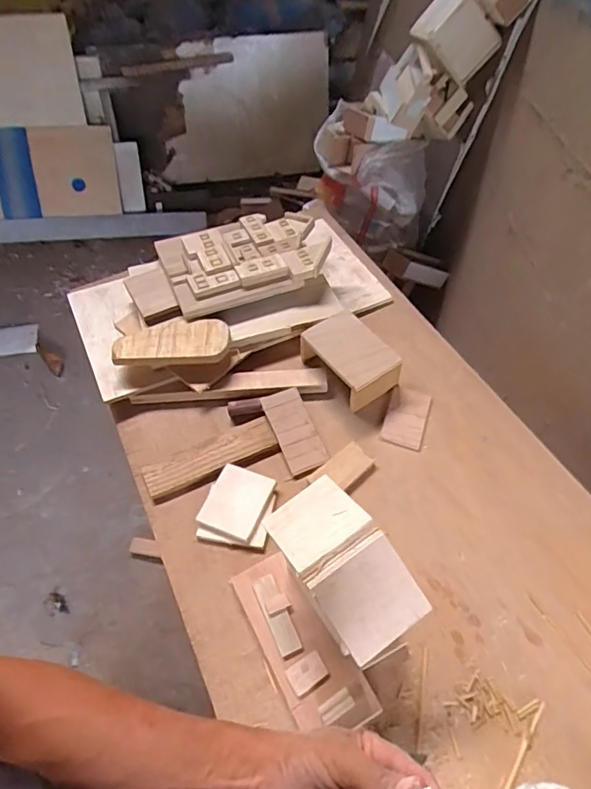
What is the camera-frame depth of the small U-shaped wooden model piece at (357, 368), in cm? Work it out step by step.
Edge pixels: (317, 323), (386, 393)
Real size across the view ~ 14.9 cm
Apparent size = sqrt((386 - 317)**2 + (393 - 323)**2) = 98 px
Focal length ~ 510 px
Distance = focal length * real size / apparent size = 510 * 14.9 / 98 = 77.5 cm
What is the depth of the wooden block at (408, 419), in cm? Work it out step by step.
Edge pixels: (415, 389), (398, 446)
Real size across the view ~ 8.6 cm
Apparent size = sqrt((415 - 398)**2 + (446 - 389)**2) = 59 px
Distance = focal length * real size / apparent size = 510 * 8.6 / 59 = 74.3 cm
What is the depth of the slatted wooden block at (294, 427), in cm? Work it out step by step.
Edge pixels: (277, 392), (311, 471)
Real size across the view ~ 12.2 cm
Apparent size = sqrt((311 - 277)**2 + (471 - 392)**2) = 86 px
Distance = focal length * real size / apparent size = 510 * 12.2 / 86 = 72.3 cm
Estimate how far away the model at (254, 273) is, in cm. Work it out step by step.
Edge pixels: (170, 286), (330, 239)
Real size across the view ~ 28.1 cm
Apparent size = sqrt((330 - 170)**2 + (286 - 239)**2) = 167 px
Distance = focal length * real size / apparent size = 510 * 28.1 / 167 = 85.8 cm
